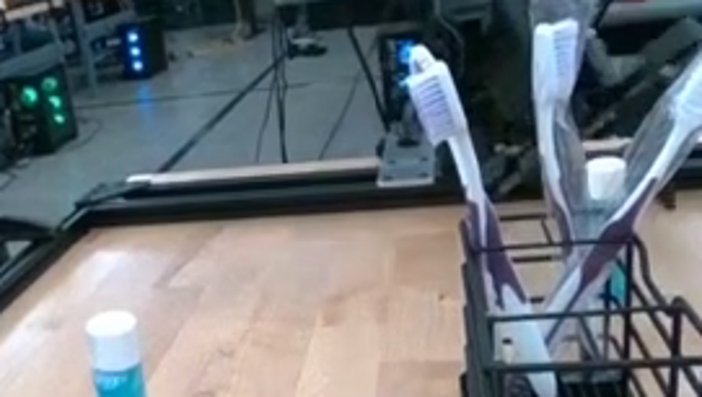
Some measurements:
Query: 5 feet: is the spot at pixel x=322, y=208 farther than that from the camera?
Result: no
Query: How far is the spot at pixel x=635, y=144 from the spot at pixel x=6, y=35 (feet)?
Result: approx. 16.9 feet
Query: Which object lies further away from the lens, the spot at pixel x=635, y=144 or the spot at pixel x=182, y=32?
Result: the spot at pixel x=182, y=32
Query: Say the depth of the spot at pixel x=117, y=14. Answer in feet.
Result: approx. 17.7 feet
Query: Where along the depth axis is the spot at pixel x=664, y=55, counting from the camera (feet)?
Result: approx. 2.0 feet
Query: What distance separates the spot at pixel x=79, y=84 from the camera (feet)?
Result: approx. 18.0 feet
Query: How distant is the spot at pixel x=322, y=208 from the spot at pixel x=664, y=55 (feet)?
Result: approx. 1.0 feet
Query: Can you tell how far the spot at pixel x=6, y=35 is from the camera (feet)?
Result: approx. 16.3 feet
